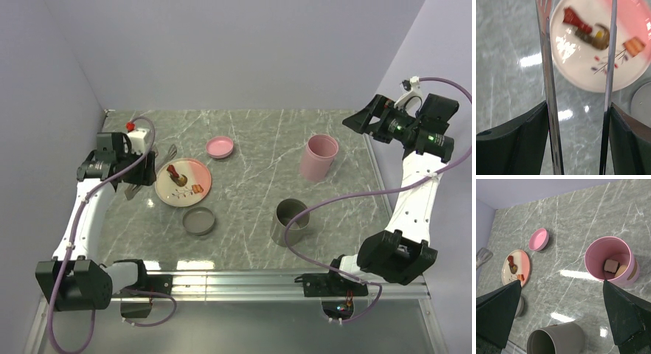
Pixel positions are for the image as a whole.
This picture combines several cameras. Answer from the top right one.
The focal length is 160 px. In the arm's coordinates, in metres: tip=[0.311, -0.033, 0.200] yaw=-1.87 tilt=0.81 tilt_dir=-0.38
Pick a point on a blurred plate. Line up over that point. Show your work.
Blurred plate: pixel (636, 17)
Where the gripper would land: (575, 86)
Gap right in the image ≈ 0.116 m
Gap up in the image ≈ 0.137 m
Image right, in the arm's axes = (cos(yaw), sin(yaw)) = (cos(-1.87), sin(-1.87)) = (-0.295, -0.956)
Image up, in the arm's axes = (-sin(yaw), cos(yaw)) = (0.956, -0.295)
Move = gap right × image right + gap up × image up = 0.116 × (-0.295, -0.956) + 0.137 × (0.956, -0.295) = (0.097, -0.151) m
Target = tip + move = (0.311, -0.033) + (0.097, -0.151) = (0.408, -0.184) m
Length of the move = √(0.097² + (-0.151)²) = 0.179 m
Already lined up (within 0.02 m)? 0.179 ≥ 0.02, so no
